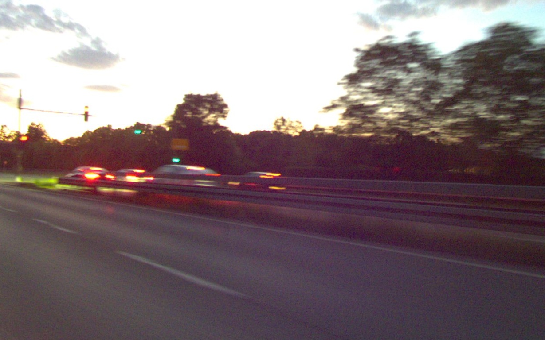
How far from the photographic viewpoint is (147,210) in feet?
47.4

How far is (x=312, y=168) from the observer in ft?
160

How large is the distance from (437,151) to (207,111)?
2829 cm

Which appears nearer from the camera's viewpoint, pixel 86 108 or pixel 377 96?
pixel 377 96

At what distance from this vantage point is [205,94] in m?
57.4

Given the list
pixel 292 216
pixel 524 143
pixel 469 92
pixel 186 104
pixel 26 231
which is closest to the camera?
pixel 26 231

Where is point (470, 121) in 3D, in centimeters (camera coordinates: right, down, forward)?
(1244, -294, 2772)

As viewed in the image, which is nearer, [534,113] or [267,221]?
[267,221]

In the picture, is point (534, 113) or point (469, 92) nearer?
point (534, 113)

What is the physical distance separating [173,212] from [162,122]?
50.8 meters

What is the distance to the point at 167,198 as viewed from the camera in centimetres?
1764

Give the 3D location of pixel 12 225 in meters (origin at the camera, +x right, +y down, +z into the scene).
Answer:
(-6.36, 1.32, 10.88)

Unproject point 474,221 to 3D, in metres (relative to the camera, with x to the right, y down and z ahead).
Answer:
(3.39, 0.83, 7.41)

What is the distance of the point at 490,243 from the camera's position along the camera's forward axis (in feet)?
26.2

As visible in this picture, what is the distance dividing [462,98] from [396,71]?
561 cm

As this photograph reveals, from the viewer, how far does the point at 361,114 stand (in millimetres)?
33608

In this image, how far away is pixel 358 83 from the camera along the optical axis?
34.4 m

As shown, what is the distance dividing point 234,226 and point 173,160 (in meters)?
50.3

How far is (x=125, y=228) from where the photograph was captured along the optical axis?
34.2ft

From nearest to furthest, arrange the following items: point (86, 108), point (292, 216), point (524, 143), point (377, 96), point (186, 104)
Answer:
1. point (292, 216)
2. point (524, 143)
3. point (377, 96)
4. point (86, 108)
5. point (186, 104)

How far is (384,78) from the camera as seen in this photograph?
113 ft

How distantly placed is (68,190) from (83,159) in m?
59.4

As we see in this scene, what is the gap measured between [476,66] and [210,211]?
21738 millimetres
